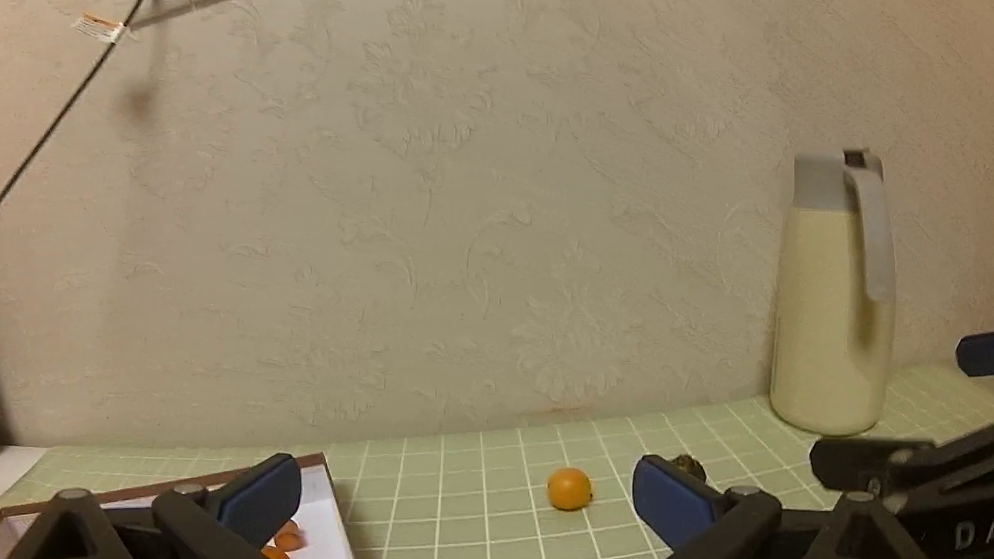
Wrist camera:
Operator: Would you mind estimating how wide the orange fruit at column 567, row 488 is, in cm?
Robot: 3.5 cm or so.
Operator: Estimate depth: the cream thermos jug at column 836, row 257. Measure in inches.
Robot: Close to 15.3 in.
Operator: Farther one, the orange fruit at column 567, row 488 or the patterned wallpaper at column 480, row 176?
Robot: The patterned wallpaper is deeper.
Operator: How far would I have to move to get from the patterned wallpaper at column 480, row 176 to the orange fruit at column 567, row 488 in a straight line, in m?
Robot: About 0.295 m apart.
